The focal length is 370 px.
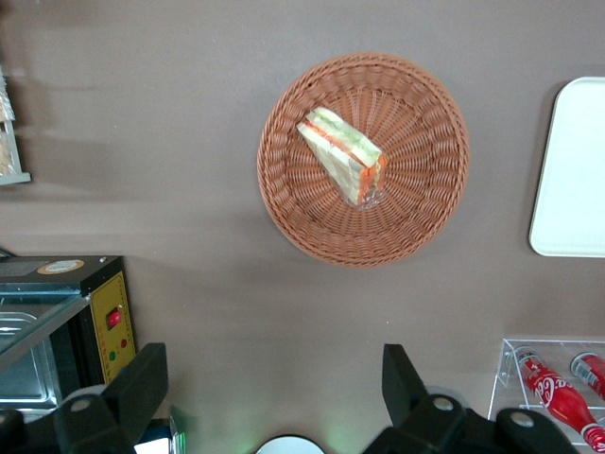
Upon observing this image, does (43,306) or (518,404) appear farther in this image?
(518,404)

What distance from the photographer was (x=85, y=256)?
1.968 ft

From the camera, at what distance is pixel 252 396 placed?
26.56 inches

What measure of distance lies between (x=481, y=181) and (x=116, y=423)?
0.580 metres

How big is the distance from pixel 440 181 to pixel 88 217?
0.555 metres

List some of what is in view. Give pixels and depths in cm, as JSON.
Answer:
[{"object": "sandwich", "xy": [341, 166], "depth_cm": 45.6}, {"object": "basket", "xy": [284, 209], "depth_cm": 53.9}, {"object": "tray", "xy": [571, 170], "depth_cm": 55.2}]

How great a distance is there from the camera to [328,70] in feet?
1.564

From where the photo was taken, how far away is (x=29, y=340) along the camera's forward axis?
1.314 feet

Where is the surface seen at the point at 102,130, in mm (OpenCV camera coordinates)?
(-310, -156, 558)

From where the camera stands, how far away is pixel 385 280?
60.9 centimetres

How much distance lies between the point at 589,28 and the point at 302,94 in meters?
0.407

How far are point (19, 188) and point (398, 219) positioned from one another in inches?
23.83

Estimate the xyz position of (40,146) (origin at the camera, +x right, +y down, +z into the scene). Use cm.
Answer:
(-41.2, -13.4, 56.7)

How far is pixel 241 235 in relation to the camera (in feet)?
1.955

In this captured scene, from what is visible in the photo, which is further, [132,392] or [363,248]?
[363,248]

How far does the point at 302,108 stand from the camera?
1.703 feet

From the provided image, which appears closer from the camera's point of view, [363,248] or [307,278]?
[363,248]

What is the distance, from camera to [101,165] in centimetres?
57.2
